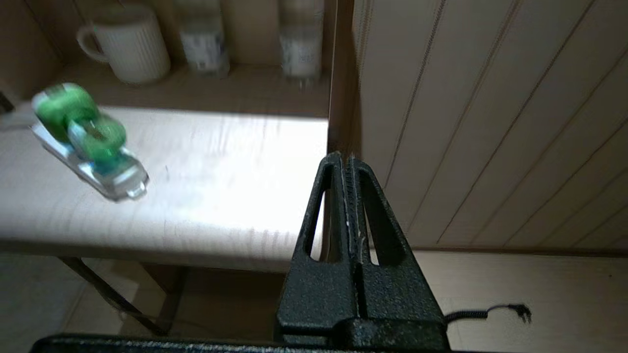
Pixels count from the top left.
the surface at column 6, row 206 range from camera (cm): 37.6
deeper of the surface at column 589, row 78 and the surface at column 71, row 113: surface at column 589, row 78
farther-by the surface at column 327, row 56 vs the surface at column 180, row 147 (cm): 10.9
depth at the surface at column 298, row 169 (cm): 41.0
